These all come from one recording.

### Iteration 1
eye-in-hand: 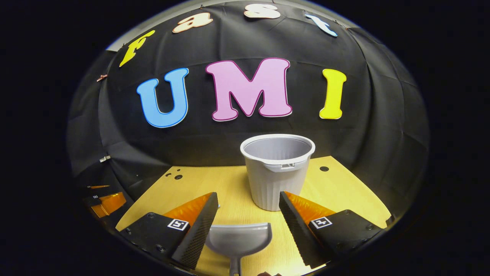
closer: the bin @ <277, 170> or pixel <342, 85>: the bin @ <277, 170>
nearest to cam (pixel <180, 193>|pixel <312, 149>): pixel <312, 149>
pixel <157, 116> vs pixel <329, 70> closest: pixel <329, 70>

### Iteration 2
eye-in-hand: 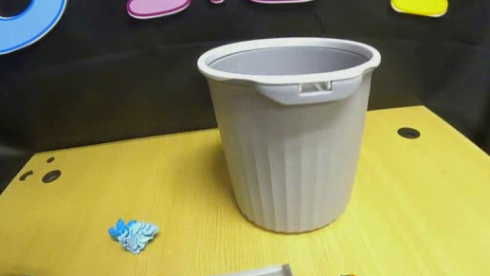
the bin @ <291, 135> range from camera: 300 millimetres
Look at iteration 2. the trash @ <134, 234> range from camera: 394 millimetres

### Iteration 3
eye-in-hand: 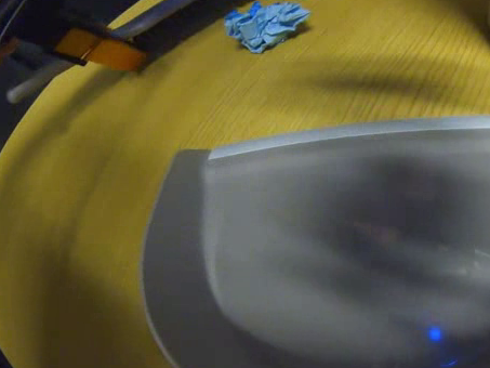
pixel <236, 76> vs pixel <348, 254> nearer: pixel <348, 254>
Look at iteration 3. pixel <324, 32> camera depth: 240 millimetres
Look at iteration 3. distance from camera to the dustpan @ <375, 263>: 140 millimetres
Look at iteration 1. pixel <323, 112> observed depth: 485 millimetres
